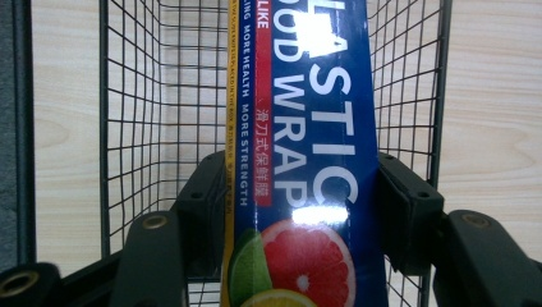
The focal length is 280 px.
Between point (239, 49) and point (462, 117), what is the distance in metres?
0.197

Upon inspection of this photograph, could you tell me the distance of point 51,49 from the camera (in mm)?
183

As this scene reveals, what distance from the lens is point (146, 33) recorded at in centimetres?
18.5

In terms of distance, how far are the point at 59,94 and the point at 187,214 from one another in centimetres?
17.4

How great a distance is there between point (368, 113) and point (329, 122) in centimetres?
1.5

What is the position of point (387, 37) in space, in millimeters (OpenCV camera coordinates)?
(85, -85, 201)

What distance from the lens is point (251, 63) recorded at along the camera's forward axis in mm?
89

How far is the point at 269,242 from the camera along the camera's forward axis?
8.0 cm

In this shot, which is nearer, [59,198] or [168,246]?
[168,246]

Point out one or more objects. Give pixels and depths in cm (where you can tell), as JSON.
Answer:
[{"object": "blue plastic wrap box", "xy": [307, 159], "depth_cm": 8.5}, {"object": "wire basket", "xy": [128, 96]}]

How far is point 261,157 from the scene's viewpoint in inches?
3.33

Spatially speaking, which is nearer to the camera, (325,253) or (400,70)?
(325,253)

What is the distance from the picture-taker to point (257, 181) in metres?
0.083

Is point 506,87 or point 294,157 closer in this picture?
point 294,157

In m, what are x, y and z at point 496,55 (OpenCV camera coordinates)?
(0.171, -0.074, 0.208)

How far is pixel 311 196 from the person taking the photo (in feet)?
0.275

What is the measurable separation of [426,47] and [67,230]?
0.292m

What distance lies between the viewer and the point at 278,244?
0.080 m
